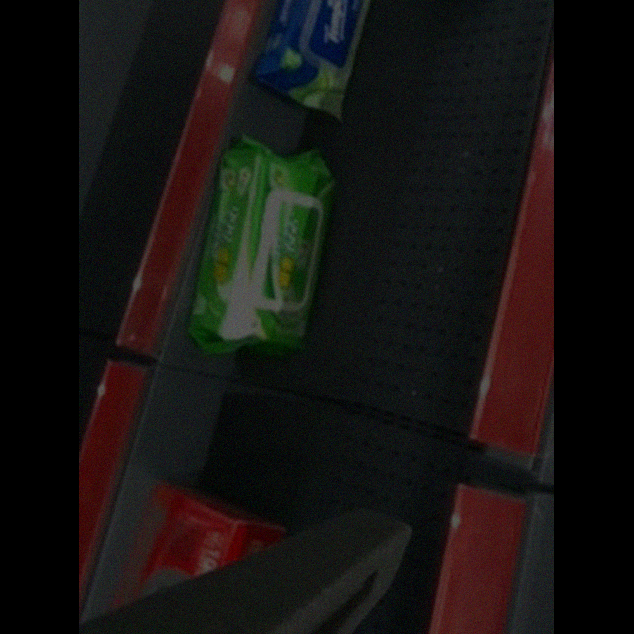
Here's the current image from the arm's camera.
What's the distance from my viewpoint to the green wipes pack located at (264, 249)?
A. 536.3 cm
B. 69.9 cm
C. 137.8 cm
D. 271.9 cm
B

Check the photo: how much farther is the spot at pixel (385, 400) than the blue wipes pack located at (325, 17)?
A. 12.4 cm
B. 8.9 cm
A

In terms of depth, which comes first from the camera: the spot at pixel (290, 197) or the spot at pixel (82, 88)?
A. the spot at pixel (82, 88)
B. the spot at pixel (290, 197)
B

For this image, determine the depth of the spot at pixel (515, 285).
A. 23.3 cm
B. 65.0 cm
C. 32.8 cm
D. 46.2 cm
D

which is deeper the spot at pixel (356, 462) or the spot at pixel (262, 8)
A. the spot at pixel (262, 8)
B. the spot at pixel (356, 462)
B

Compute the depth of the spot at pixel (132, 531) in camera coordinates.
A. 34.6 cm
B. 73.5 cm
B

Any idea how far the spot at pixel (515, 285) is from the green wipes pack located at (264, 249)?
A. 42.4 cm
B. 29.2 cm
B

